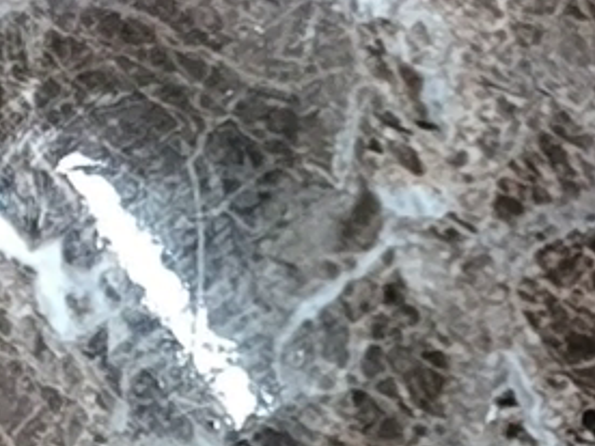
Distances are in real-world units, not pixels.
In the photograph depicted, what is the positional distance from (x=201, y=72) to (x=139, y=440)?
0.046m

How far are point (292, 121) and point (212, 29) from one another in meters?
0.015

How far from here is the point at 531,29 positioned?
0.263ft

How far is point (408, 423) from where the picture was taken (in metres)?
0.085

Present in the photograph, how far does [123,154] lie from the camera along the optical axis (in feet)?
0.292

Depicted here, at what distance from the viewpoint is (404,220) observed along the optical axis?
84mm

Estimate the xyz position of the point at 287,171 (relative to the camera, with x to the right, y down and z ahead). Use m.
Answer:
(-0.001, -0.006, 0.086)

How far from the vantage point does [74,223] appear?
9.1 cm

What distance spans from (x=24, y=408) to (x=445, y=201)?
61mm

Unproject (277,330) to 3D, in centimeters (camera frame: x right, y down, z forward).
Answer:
(-0.2, 1.3, 8.7)

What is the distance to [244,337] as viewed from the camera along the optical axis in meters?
0.088

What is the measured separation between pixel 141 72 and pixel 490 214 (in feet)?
0.147

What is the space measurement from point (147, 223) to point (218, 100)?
17 mm

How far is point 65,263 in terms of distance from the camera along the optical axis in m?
0.091

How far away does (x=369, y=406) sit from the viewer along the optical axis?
0.085 meters

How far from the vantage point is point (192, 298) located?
3.48 inches

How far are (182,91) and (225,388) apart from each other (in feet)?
0.118

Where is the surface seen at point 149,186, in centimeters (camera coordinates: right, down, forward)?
(-1.8, -0.5, 8.9)
